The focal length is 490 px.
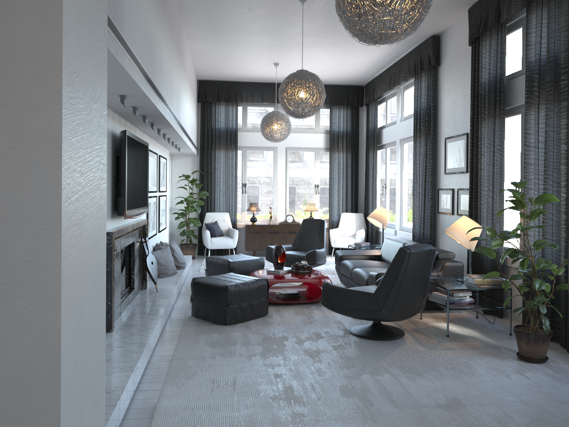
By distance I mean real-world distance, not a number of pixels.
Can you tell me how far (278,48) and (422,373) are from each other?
515 centimetres

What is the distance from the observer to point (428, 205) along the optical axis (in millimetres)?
6637

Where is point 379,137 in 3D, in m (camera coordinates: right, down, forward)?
(1.74, -1.04, 9.03)

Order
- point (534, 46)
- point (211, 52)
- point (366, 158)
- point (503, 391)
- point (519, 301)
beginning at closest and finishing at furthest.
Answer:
point (503, 391), point (534, 46), point (519, 301), point (211, 52), point (366, 158)

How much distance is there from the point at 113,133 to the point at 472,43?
394cm

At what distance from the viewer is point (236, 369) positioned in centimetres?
342

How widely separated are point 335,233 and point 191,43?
4.24 metres

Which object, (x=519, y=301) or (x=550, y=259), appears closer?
(x=550, y=259)

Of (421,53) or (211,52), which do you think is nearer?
(421,53)

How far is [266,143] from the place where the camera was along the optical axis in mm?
9515

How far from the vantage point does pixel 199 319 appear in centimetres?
469

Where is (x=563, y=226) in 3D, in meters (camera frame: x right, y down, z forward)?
(2.24, 0.26, 3.95)

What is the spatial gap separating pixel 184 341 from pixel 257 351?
67 cm

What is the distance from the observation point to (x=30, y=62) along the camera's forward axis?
2.57 ft

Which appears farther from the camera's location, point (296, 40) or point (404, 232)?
point (404, 232)

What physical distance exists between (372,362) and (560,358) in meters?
1.45

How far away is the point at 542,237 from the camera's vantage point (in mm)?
4163

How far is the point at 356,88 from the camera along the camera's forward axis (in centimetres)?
956

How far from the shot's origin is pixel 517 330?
364cm

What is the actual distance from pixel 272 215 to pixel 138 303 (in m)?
5.05

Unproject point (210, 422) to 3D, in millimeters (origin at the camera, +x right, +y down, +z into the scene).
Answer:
(-392, 1218, 2620)

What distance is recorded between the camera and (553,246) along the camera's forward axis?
3527 mm

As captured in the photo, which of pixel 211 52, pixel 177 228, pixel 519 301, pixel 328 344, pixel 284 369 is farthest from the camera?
pixel 177 228
